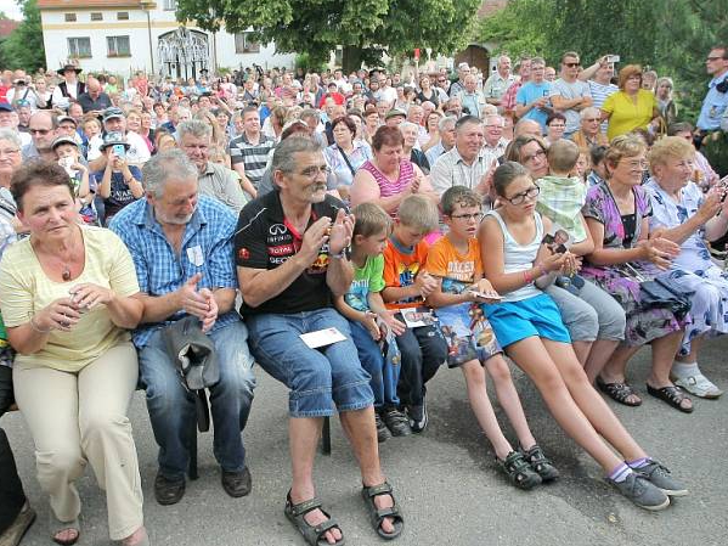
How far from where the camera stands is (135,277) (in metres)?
2.87

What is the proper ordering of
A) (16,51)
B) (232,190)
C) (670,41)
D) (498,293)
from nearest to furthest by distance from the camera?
1. (498,293)
2. (232,190)
3. (670,41)
4. (16,51)

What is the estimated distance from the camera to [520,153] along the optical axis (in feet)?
14.0

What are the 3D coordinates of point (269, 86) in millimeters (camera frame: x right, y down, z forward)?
(-2772, -5434, 17664)

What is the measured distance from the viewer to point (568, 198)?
4027 millimetres

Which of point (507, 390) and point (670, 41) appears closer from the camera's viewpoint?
point (507, 390)

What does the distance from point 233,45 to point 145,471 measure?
5089cm

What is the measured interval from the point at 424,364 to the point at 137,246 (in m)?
1.68

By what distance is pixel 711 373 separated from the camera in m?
4.47

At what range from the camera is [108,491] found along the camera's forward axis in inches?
97.2

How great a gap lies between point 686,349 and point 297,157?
2885 mm

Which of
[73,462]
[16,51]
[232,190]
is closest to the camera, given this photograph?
[73,462]

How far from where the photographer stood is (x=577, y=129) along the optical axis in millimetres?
7641

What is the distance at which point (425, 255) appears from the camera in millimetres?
3722

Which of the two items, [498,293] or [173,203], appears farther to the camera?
[498,293]

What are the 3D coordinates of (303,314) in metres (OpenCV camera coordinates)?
(-0.32, 0.22, 3.22)

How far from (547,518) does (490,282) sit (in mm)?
1241

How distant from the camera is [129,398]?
270cm

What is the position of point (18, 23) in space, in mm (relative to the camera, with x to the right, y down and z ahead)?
(-38698, -27955, 65764)

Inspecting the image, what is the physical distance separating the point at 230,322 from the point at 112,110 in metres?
4.72

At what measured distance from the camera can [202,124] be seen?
481cm

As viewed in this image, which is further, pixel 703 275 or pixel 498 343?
pixel 703 275

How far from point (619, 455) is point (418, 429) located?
105 centimetres
